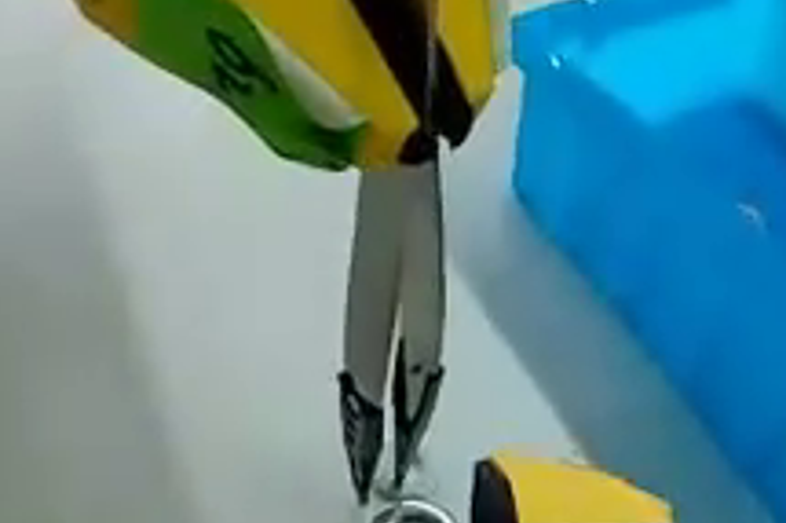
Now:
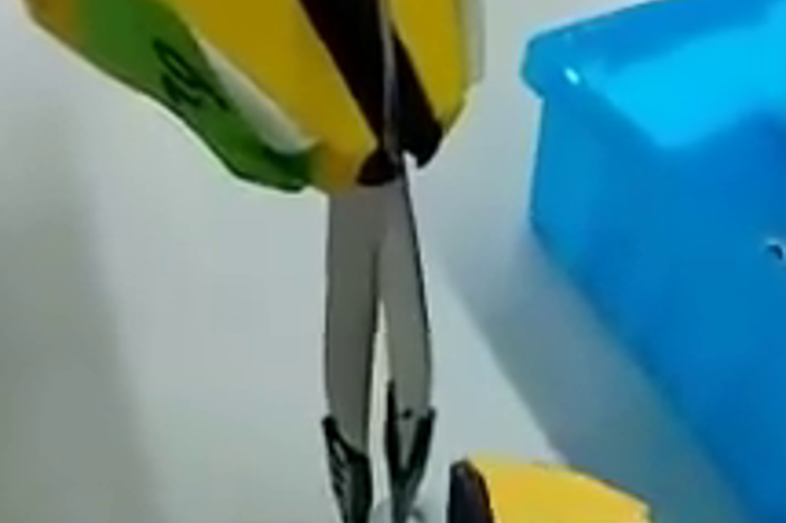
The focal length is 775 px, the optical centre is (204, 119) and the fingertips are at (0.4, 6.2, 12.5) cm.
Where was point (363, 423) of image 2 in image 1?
[379, 379]
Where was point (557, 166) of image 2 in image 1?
[539, 139]
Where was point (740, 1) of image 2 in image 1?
out of view
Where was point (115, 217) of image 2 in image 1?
[124, 196]
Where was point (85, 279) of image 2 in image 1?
[96, 254]
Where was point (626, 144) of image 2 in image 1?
[608, 119]
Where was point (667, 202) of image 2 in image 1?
[646, 173]
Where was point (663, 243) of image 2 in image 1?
[644, 210]
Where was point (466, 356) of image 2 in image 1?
[462, 315]
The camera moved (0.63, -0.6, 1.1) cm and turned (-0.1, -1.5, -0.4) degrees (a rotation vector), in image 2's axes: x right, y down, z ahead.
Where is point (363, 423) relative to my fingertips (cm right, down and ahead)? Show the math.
Match in image 1: (379, 379)
Lens distortion: too large to triangulate
Depth ≈ 10.5 cm
Right of the camera ≈ 2.3 cm
Down from the camera ≈ 4.4 cm
Offset = (right, down, depth) − fingertips = (2.3, 4.4, 10.5) − (0.4, 6.2, 12.5) = (1.9, -1.8, -2.0) cm
Between the fingers? maybe
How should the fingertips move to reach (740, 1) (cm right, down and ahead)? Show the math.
Match in image 1: out of view, so can't triangulate
Depth ≈ 18.1 cm
Right of the camera ≈ 15.3 cm
Down from the camera ≈ -3.4 cm
Offset = (right, down, depth) − fingertips = (15.3, -3.4, 18.1) − (0.4, 6.2, 12.5) = (14.9, -9.6, 5.6) cm
Between the fingers? no
